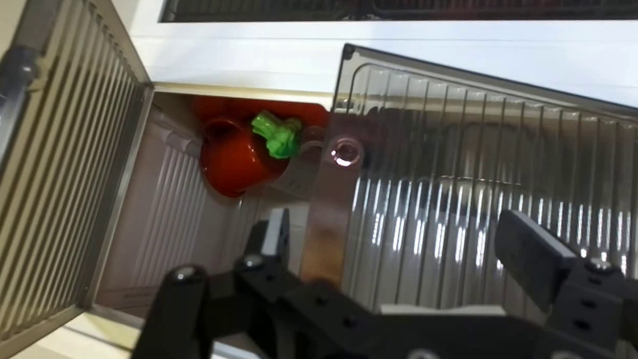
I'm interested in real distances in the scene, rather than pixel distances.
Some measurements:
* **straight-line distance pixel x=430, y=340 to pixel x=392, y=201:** 18.5 centimetres.
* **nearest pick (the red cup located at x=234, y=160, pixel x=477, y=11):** Pixel x=477, y=11.
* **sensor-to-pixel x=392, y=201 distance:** 26.2 centimetres.
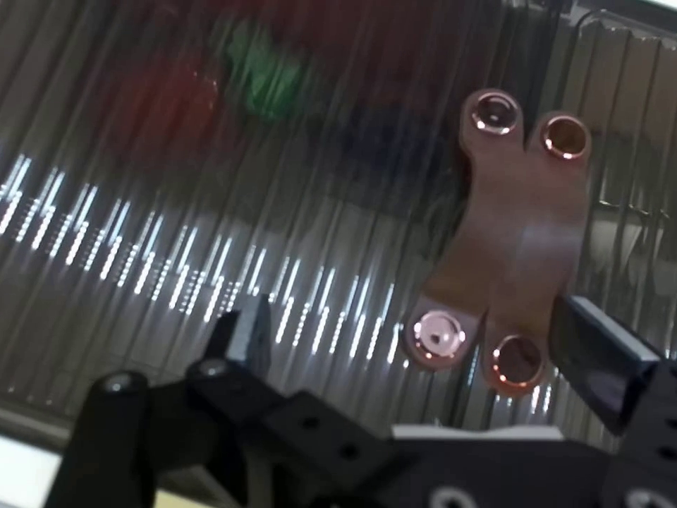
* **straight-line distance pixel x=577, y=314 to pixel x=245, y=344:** 9.4 centimetres.
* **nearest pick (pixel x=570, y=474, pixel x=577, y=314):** Pixel x=570, y=474.
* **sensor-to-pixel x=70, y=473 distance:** 8.3 centimetres.
